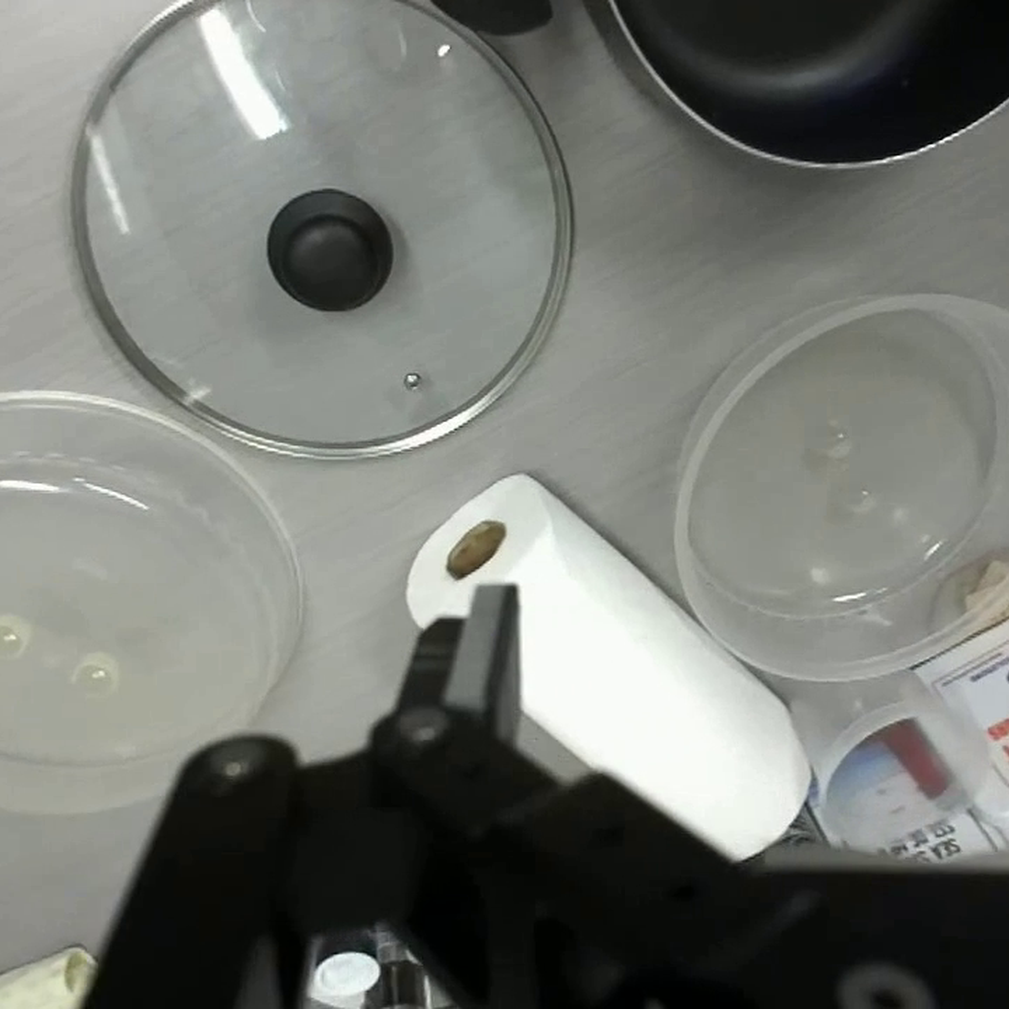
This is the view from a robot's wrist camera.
Input: What's the camera depth reading for the black knob?
Output: 0.485 meters
Input: Does a 0.1 meters opening suffice to grasp the black knob across its width? True or false?
Output: True
